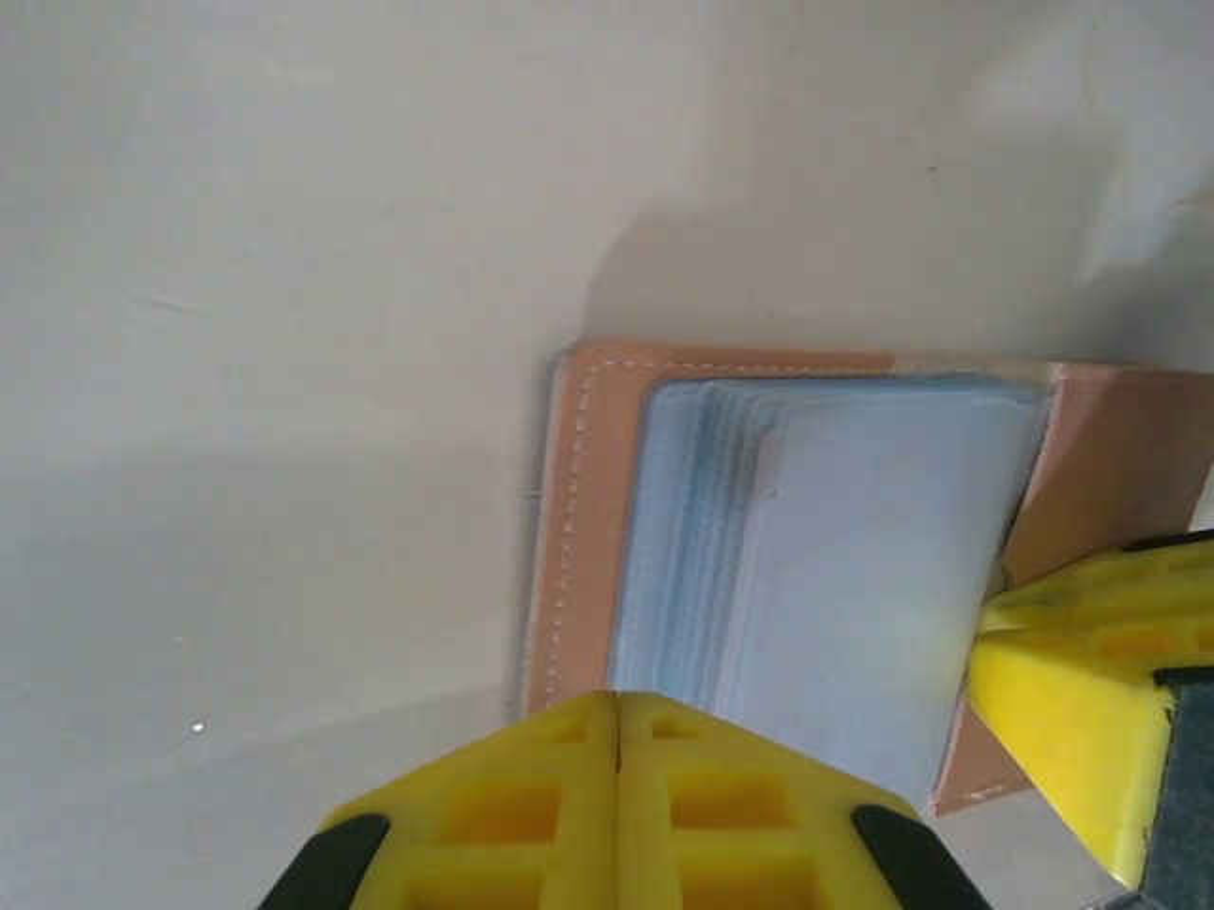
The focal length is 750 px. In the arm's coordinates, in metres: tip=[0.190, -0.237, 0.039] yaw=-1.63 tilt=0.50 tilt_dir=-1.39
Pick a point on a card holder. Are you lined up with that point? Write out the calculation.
Card holder: at (570, 512)
Where the gripper would land: (555, 650)
Gap right in the picture ≈ 0.004 m
Gap up in the picture ≈ 0.021 m
Picture right, in the arm's axes = (cos(yaw), sin(yaw)) = (cos(-1.63), sin(-1.63)) = (-0.059, -0.998)
Picture up, in the arm's axes = (-sin(yaw), cos(yaw)) = (0.998, -0.059)
Move = gap right × picture right + gap up × picture up = 0.004 × (-0.059, -0.998) + 0.021 × (0.998, -0.059) = (0.021, -0.005) m
New position = tip + move = (0.190, -0.237) + (0.021, -0.005) = (0.211, -0.242) m
Distance to move = √(0.021² + (-0.005)²) = 0.022 m
Lined up (within 0.02 m)? 0.022 ≥ 0.02, so no
